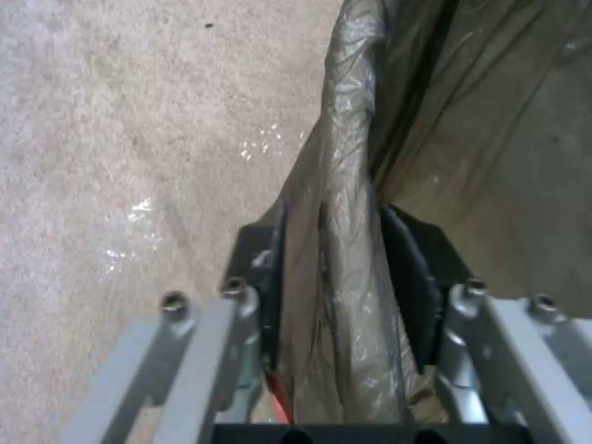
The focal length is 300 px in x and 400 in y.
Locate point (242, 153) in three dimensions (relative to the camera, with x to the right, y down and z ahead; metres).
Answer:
(-0.058, -0.061, 0.334)

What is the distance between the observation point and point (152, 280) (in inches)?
10.73

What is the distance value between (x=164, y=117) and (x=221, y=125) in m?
0.060

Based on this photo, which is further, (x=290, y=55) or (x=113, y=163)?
(x=290, y=55)

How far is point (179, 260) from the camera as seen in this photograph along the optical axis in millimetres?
283

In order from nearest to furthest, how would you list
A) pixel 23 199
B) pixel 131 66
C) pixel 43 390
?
pixel 43 390
pixel 23 199
pixel 131 66

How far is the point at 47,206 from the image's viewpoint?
0.878 feet

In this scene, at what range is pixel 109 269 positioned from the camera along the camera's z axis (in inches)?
10.48

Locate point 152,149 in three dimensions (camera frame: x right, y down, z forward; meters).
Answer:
(-0.146, -0.060, 0.308)

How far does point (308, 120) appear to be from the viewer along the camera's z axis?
371mm

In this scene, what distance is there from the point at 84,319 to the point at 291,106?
26.9cm

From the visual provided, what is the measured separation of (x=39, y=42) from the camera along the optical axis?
1.011 ft

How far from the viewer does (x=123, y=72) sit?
323 millimetres

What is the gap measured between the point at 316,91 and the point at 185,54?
0.160 meters

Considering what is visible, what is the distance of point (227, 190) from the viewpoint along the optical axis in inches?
12.47

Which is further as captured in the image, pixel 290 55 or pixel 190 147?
pixel 290 55

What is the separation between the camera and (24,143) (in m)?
0.278

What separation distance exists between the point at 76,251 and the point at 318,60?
0.321m

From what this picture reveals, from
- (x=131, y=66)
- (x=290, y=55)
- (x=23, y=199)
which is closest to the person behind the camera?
(x=23, y=199)

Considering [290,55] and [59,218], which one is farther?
[290,55]

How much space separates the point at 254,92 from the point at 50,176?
21.5cm

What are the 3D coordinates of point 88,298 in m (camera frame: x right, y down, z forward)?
(-0.176, 0.045, 0.256)

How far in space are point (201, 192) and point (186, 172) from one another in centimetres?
2.2
